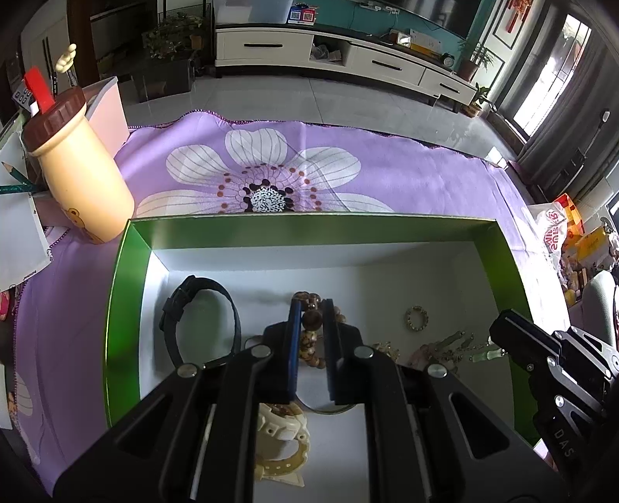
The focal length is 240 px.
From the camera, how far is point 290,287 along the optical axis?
0.598 ft

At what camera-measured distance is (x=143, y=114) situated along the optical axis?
3.125 feet

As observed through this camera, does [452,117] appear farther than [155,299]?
Yes

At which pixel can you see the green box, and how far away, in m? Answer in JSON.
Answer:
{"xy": [310, 232], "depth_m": 0.143}

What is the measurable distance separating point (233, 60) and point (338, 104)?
74.5cm

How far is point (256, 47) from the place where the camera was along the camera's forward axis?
3.416 ft

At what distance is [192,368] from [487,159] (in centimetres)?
203.8

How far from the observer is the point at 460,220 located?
15.3 centimetres

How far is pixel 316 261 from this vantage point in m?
0.181

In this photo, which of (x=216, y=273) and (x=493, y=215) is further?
(x=493, y=215)

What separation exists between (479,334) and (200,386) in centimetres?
23.1

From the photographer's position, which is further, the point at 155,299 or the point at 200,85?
the point at 200,85

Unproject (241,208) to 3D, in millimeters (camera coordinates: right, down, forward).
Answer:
(-62, -40, 212)

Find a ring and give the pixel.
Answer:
(417,318)

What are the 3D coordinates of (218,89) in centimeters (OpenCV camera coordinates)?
(-55.3, -98.0, 113.2)

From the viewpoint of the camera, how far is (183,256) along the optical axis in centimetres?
14.9

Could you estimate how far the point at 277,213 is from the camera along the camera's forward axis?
0.409ft

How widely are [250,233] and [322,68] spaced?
1.630 metres

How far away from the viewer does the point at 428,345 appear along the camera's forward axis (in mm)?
171
